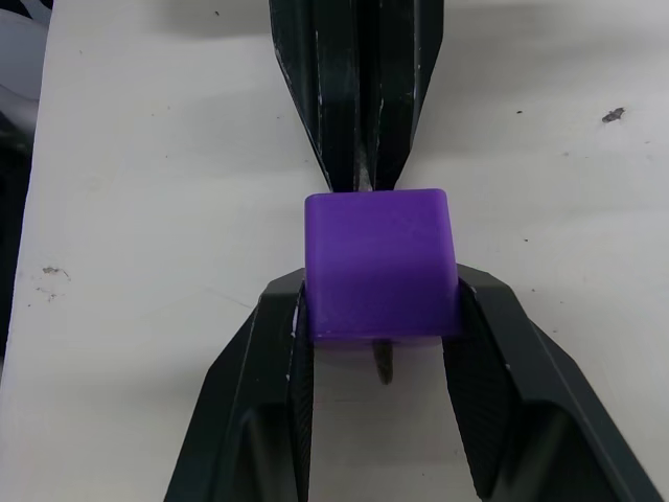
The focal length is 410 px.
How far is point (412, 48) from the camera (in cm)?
8.0
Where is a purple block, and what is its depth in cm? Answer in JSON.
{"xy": [382, 265], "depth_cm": 7.6}
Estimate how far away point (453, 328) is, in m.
0.071
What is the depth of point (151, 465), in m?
0.092
